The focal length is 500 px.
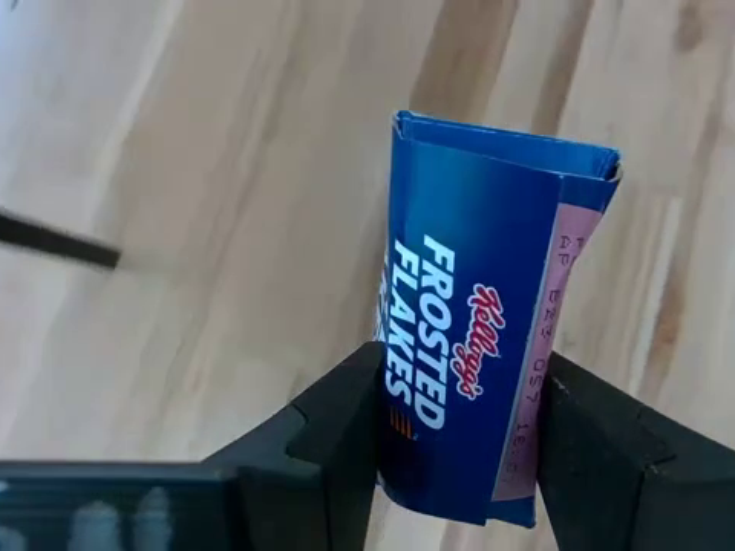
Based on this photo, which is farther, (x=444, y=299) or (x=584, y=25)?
(x=584, y=25)

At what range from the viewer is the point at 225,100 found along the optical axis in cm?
27.5

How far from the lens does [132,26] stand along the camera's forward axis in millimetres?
276

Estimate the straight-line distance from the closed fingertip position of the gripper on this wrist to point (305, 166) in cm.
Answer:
19.1

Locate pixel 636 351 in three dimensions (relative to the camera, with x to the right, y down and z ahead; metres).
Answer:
(0.156, 0.044, 0.274)

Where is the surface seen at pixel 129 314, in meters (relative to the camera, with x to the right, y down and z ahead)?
(-0.120, 0.020, 0.263)

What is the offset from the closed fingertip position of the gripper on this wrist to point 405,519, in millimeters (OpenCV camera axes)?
(0, 109, 152)

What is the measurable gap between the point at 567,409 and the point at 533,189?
3.5 centimetres

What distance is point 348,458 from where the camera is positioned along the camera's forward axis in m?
0.070

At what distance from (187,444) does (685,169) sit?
32.3 cm

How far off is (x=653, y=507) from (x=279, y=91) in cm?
27.0

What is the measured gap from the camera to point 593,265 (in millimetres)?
277

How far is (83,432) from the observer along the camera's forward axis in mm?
256

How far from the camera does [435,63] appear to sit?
0.283 m

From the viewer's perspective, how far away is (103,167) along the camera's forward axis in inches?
10.57

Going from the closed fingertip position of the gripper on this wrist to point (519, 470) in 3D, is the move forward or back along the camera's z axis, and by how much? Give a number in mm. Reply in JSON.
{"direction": "back", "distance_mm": 25}

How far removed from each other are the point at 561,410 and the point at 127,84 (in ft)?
0.915

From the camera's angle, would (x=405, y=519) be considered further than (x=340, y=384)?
Yes

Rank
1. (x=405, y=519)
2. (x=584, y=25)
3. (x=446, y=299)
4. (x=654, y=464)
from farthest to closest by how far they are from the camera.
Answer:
(x=584, y=25), (x=405, y=519), (x=446, y=299), (x=654, y=464)

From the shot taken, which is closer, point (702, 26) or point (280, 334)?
point (280, 334)

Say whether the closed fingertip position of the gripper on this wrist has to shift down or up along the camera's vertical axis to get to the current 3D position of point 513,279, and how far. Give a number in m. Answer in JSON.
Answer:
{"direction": "up", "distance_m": 0.019}

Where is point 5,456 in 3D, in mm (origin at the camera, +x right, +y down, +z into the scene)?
(-174, 88, 254)

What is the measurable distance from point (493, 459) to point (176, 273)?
221 millimetres

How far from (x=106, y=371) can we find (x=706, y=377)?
13.05 inches

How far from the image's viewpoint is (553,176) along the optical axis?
7.0 cm

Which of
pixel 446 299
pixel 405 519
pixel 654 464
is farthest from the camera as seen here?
pixel 405 519

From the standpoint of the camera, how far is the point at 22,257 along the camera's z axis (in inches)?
10.33
